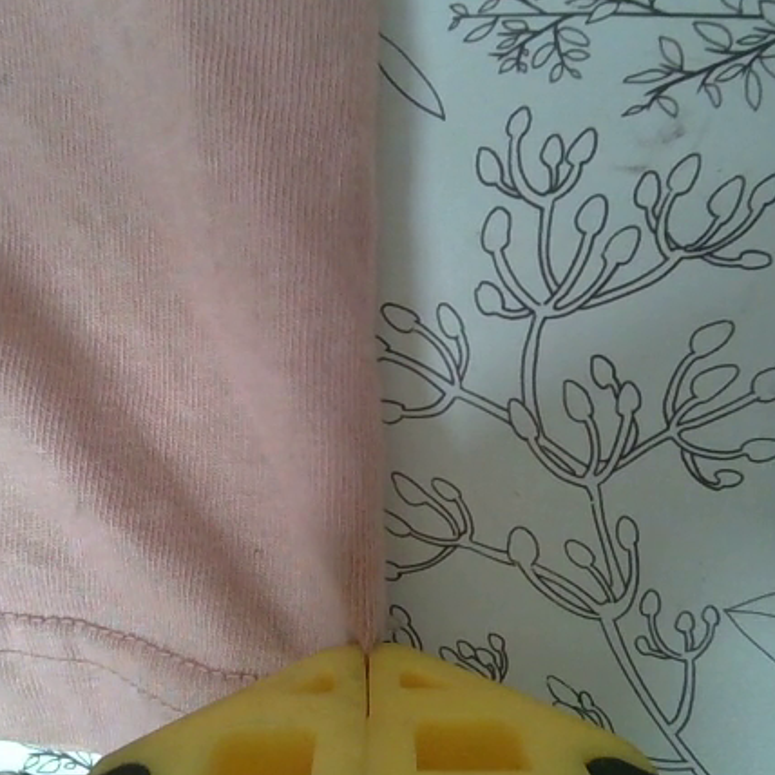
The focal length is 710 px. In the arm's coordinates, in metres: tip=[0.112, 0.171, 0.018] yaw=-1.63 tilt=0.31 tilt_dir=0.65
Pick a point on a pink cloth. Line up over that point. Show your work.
Pink cloth: pixel (46, 339)
Where the gripper would land: (377, 645)
Error right in the image ≈ -0.045 m
Error up in the image ≈ 0.045 m
Image right, in the arm's axes = (cos(yaw), sin(yaw)) = (cos(-1.63), sin(-1.63)) = (-0.059, -0.998)
Image up, in the arm's axes = (-sin(yaw), cos(yaw)) = (0.998, -0.059)
Move = error right × image right + error up × image up = -0.045 × (-0.059, -0.998) + 0.045 × (0.998, -0.059) = (0.048, 0.042) m
Goal = tip + move = (0.112, 0.171) + (0.048, 0.042) = (0.160, 0.213) m
Length of the move = √(0.048² + 0.042²) = 0.064 m
Lined up before moving (within 0.02 m)? 0.064 ≥ 0.02, so no
